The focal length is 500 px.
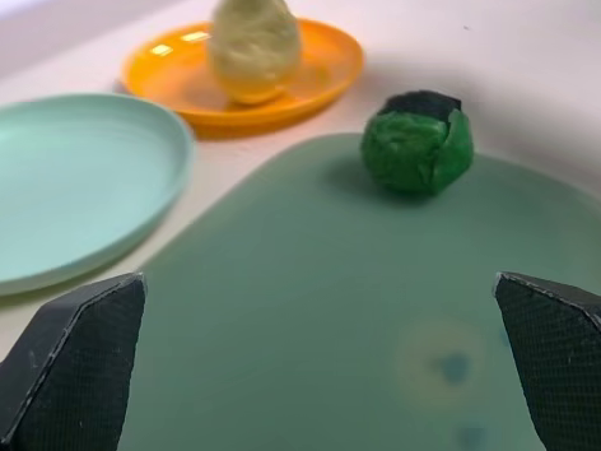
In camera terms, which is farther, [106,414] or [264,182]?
[264,182]

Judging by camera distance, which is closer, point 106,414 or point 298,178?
point 106,414

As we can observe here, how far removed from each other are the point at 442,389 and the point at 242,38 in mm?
269

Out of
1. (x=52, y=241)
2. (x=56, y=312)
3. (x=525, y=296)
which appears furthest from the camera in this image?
(x=52, y=241)

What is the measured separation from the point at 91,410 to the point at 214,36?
1.102ft

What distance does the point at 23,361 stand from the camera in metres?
0.063

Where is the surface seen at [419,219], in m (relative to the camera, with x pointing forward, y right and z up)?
(0.277, 0.064, 0.003)

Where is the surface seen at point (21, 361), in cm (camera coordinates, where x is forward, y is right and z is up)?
(6.3, -3.6, -1.8)

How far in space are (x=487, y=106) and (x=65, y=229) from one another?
0.303 m

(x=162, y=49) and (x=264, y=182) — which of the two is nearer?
(x=264, y=182)

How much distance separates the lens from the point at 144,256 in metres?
0.265

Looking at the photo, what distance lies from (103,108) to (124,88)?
7.7 cm

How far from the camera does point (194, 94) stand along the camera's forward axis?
41.1cm

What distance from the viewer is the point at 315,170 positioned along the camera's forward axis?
32.2cm

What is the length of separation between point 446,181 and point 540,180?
0.066 metres

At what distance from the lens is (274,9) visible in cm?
35.8

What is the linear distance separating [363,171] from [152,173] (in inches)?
5.27

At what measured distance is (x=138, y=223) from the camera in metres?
0.261

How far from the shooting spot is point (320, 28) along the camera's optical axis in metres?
0.475

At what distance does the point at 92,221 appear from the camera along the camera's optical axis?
28.8 cm

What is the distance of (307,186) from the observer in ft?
1.006

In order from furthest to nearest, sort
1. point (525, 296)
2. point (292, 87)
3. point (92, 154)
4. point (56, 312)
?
point (292, 87), point (92, 154), point (525, 296), point (56, 312)

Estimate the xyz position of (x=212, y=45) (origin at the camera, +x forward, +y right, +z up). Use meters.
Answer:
(0.366, -0.064, 0.130)
